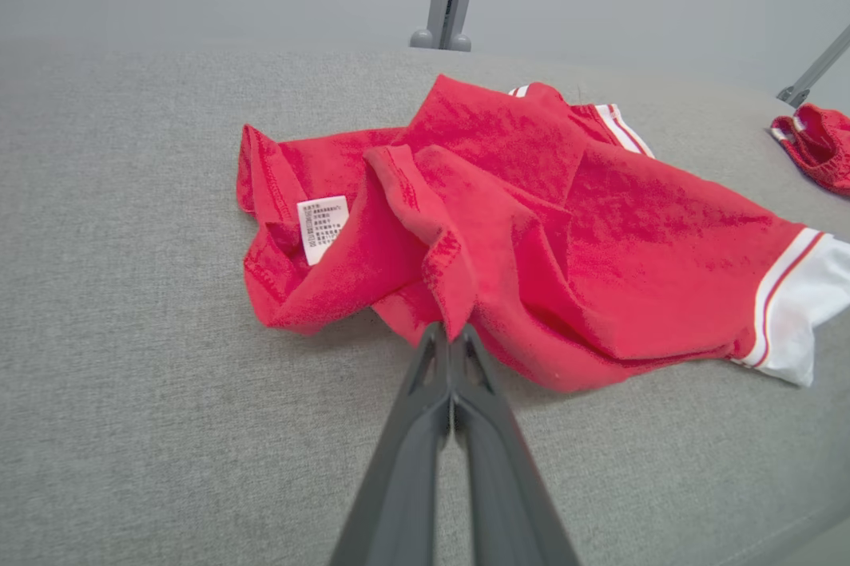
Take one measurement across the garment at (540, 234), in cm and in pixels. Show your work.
Actual span ~ 40.5 cm
Endpoints: (240, 167), (848, 304)
Apparent span = sqrt((848 - 240)**2 + (304 - 167)**2) = 623 px
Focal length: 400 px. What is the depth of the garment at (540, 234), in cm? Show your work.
Distance = focal length * actual span / apparent span = 400 * 40.5 / 623 = 26.0 cm
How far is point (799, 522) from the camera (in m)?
0.217
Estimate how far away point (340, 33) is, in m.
0.619
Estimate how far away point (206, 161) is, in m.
0.248
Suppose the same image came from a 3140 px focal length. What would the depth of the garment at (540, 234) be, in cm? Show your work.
Distance = focal length * actual span / apparent span = 3140 * 40.5 / 623 = 204.1 cm
